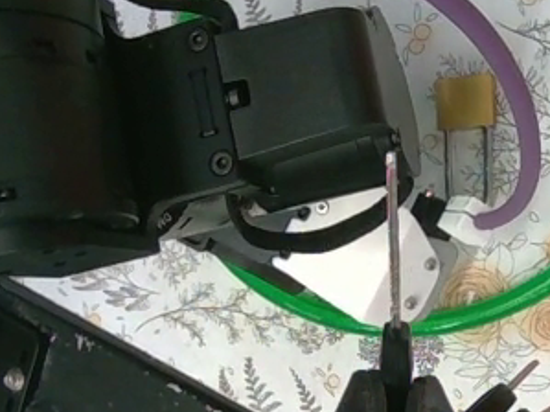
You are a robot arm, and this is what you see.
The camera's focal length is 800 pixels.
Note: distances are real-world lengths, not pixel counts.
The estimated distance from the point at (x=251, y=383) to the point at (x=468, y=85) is 20.8 cm.
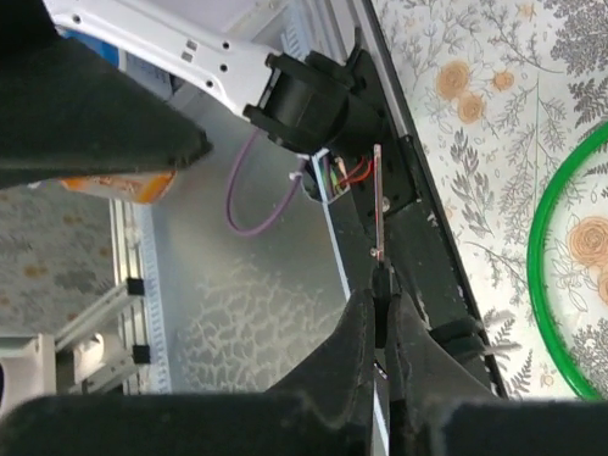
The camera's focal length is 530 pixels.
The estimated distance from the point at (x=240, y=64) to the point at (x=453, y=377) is 41.5 cm.
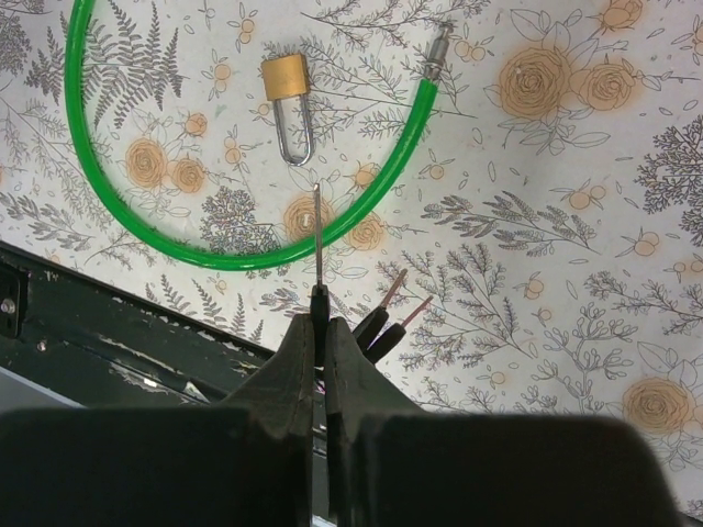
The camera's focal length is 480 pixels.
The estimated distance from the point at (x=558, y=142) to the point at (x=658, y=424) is 19.3 cm.
